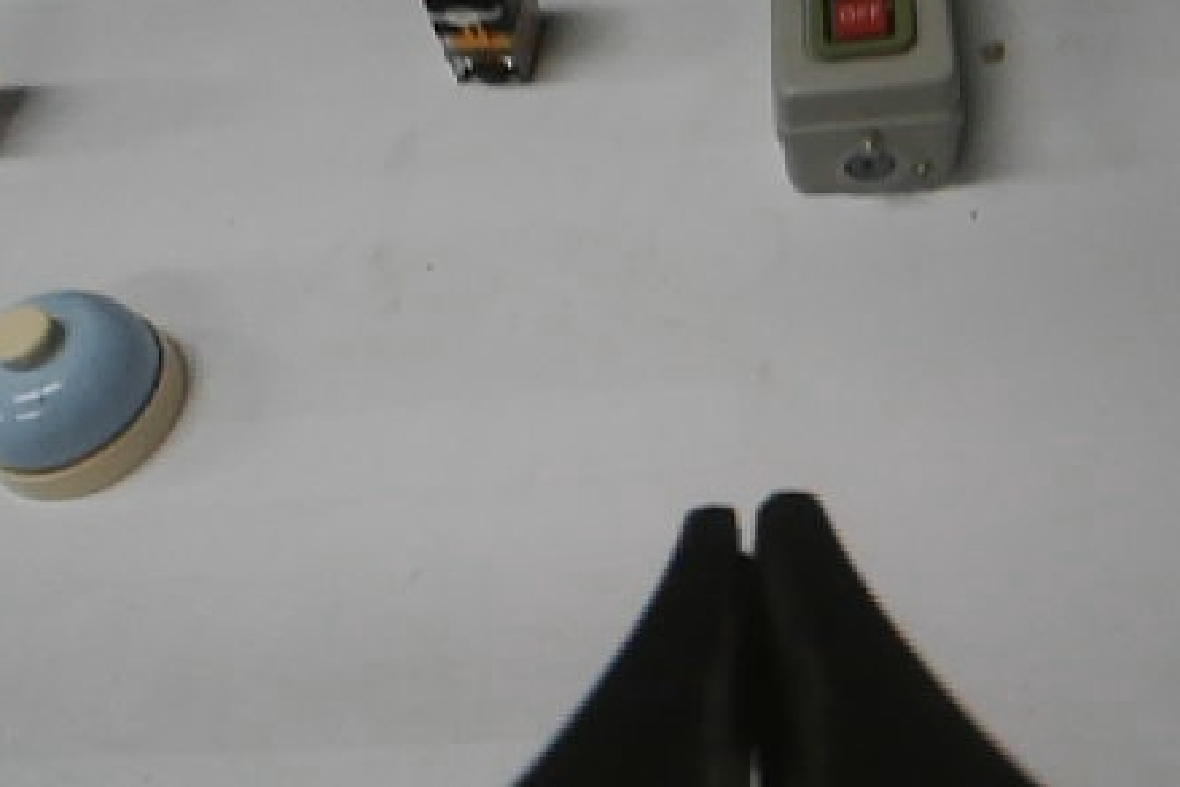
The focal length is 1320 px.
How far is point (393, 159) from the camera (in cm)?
47.7
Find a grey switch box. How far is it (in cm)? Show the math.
Location: (866, 63)
Opposite edges: (774, 43), (948, 29)
Size in the image = √((948 - 774)² + (43 - 29)²) = 175 px
Physical size ≈ 5.5 cm
Depth = focal length × physical size / size in the image = 1320 × 5.5 / 175 = 41.5 cm
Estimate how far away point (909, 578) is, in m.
0.358
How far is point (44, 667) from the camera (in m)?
0.370
